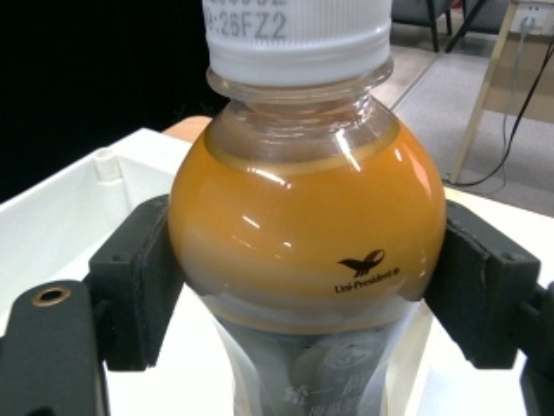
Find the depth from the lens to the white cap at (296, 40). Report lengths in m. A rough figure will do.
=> 0.06m
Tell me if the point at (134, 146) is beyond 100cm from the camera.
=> no
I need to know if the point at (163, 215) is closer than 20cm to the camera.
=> yes
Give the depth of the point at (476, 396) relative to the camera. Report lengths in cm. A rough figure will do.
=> 24cm
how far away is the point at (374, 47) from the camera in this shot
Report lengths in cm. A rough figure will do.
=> 6cm
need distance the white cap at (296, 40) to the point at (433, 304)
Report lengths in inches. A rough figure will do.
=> 3in
